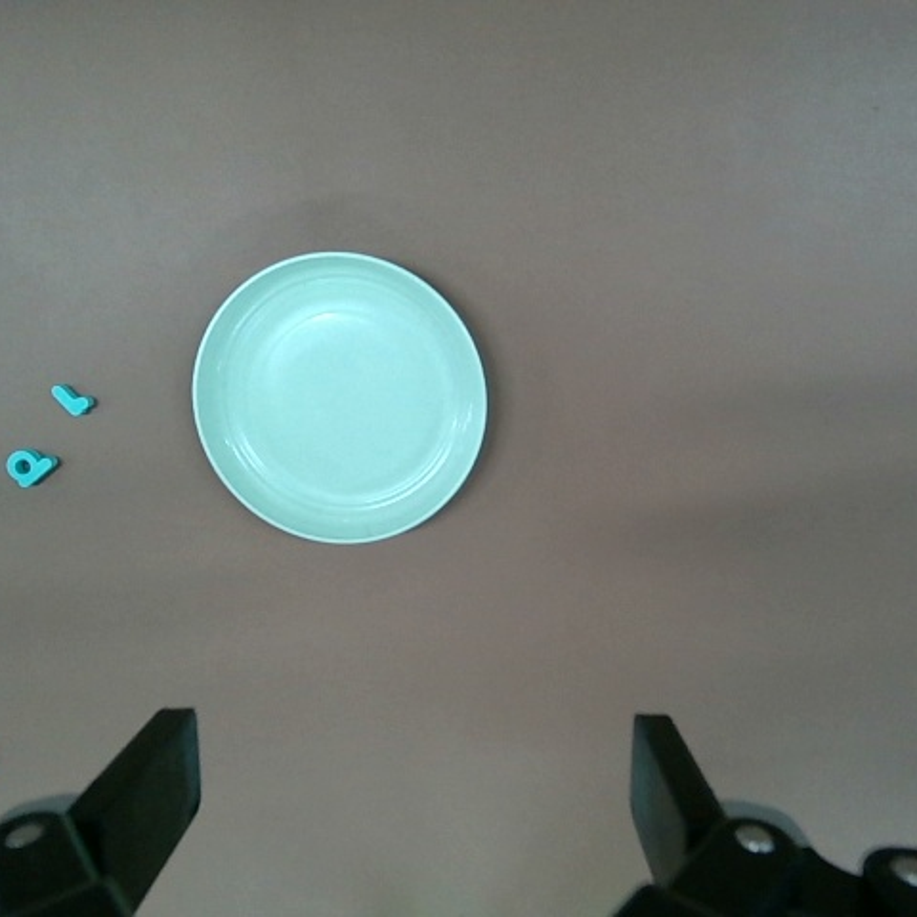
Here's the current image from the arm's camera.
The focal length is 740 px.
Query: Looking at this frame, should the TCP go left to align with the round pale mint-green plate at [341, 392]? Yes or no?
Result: Yes.
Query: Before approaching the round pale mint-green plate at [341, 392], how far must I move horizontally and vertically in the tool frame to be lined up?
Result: Left: 7.7 centimeters; up: 6.6 centimeters.
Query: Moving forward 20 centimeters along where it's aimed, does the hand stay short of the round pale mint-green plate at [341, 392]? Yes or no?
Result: Yes.
